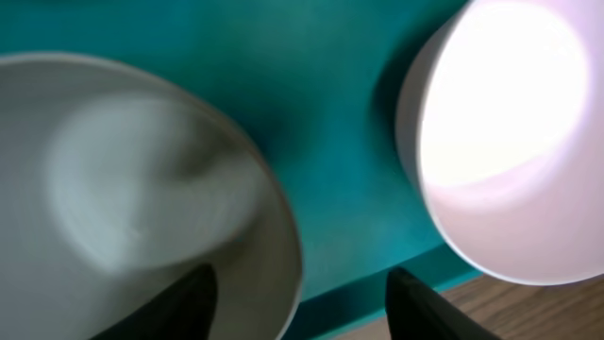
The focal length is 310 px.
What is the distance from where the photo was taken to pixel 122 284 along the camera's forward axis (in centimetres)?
13.7

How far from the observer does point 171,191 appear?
0.450 ft

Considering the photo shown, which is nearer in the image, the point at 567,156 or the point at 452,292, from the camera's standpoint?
the point at 567,156

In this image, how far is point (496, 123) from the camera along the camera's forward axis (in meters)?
0.138

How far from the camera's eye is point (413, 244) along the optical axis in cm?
16.0

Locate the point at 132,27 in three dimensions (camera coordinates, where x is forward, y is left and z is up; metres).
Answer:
(0.121, 0.068, 0.057)

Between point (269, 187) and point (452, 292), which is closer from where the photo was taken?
point (269, 187)

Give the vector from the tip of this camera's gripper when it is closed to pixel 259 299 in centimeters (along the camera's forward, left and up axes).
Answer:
(2.7, 1.6, -1.8)

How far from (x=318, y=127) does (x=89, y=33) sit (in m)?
0.100

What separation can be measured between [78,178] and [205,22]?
0.269 ft

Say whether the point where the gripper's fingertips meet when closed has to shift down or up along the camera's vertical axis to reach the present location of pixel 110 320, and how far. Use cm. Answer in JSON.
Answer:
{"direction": "down", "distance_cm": 3.0}

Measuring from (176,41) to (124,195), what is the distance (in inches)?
2.73

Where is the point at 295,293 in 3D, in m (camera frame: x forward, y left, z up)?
(0.109, 0.002, -0.043)

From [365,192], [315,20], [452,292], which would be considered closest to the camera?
[315,20]

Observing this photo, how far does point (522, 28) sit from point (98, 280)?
0.697 ft

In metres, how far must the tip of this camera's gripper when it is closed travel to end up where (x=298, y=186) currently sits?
0.057

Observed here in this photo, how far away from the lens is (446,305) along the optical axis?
6.8 cm

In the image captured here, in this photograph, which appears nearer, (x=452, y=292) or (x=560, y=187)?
(x=560, y=187)

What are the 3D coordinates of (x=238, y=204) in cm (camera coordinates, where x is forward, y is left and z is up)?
(13.9, 2.9, -1.5)

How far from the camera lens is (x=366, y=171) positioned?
0.481ft

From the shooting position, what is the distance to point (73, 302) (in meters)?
0.124

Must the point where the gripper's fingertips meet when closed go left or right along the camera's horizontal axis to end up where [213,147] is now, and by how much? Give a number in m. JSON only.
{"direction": "left", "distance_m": 0.037}

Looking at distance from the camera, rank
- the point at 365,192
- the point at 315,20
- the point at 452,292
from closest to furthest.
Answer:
the point at 315,20 < the point at 365,192 < the point at 452,292

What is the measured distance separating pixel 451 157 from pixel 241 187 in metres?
0.098

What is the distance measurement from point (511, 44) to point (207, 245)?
0.532ft

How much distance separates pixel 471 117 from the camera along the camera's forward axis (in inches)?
5.36

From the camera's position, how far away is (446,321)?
0.061 meters
